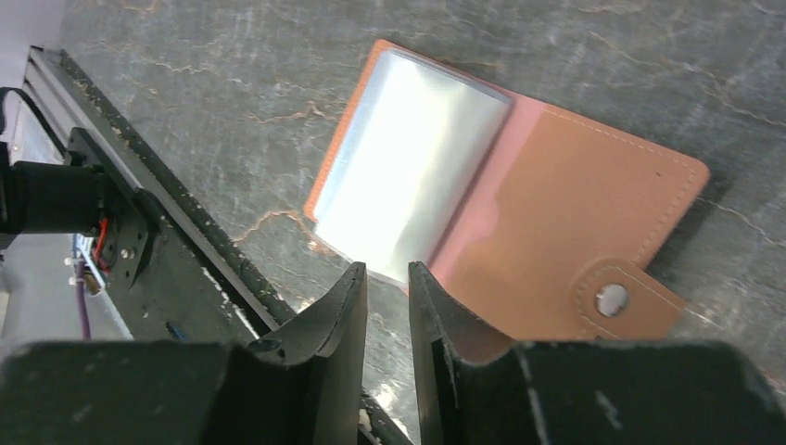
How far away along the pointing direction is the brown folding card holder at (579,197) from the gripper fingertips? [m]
0.020

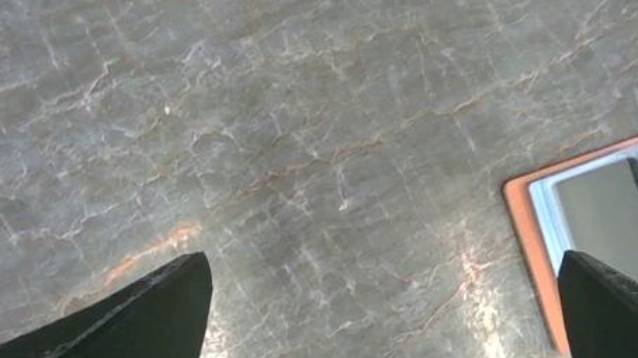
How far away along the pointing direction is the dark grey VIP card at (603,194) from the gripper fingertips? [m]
0.140

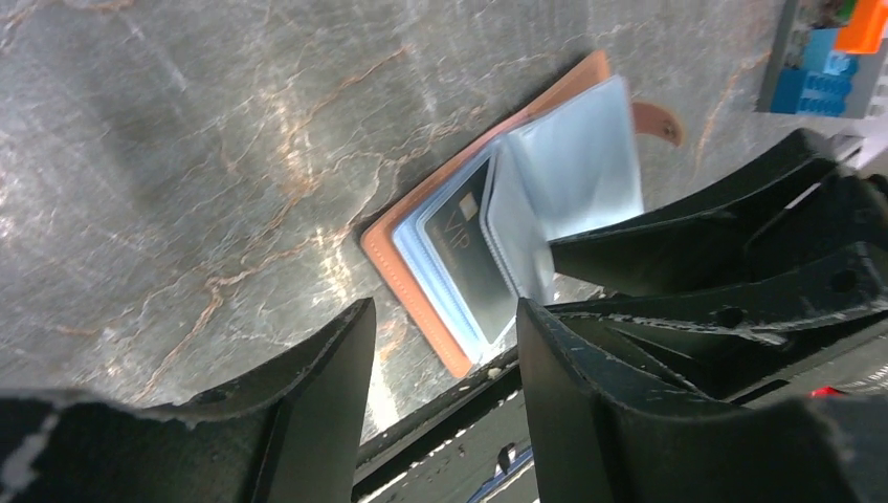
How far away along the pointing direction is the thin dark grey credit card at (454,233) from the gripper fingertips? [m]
0.060

